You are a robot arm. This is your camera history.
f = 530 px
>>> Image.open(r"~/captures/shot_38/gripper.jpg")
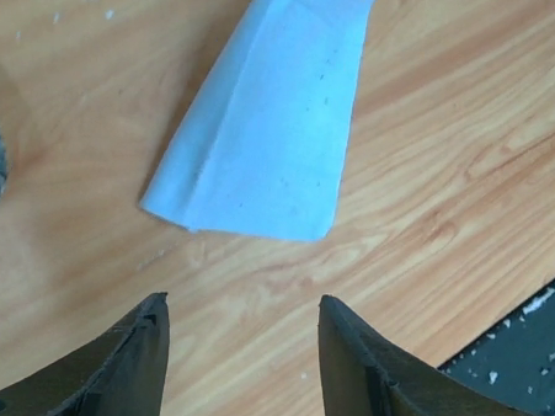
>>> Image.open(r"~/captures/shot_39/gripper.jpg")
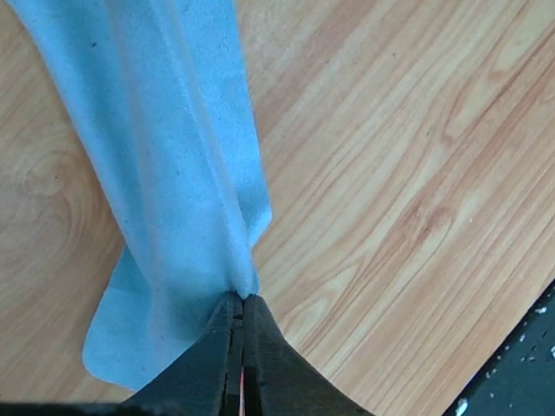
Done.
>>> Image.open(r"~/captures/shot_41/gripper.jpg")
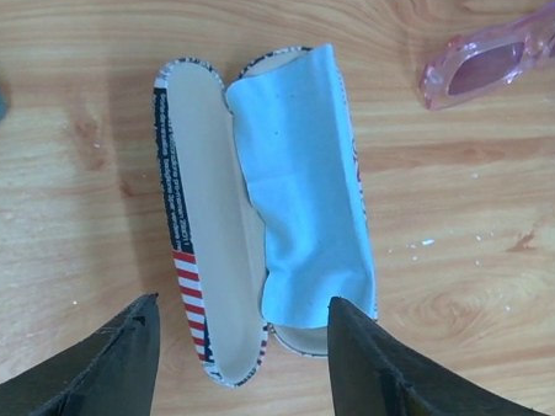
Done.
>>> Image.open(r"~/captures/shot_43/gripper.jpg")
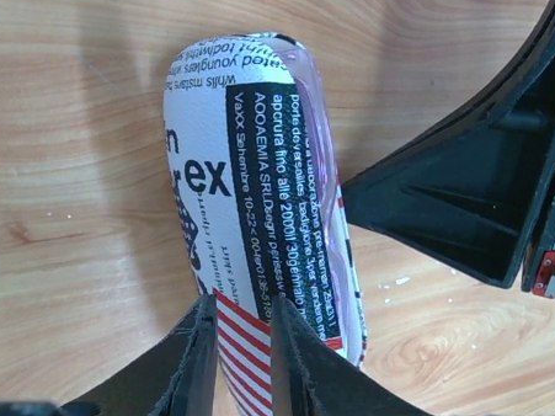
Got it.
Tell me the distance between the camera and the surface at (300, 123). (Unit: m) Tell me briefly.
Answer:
Depth: 0.156 metres.
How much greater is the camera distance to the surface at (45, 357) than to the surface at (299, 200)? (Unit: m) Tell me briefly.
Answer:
Something like 0.034 metres.
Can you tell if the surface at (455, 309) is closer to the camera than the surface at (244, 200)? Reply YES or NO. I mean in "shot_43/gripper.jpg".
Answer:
NO
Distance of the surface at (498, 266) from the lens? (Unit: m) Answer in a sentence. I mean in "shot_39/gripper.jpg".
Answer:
Its depth is about 0.193 metres.
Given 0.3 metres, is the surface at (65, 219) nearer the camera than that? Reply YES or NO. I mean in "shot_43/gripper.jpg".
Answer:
YES
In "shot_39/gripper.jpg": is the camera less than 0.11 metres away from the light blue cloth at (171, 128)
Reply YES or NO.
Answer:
NO
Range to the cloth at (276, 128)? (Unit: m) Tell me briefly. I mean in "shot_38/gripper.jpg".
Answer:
About 0.215 metres from the camera.
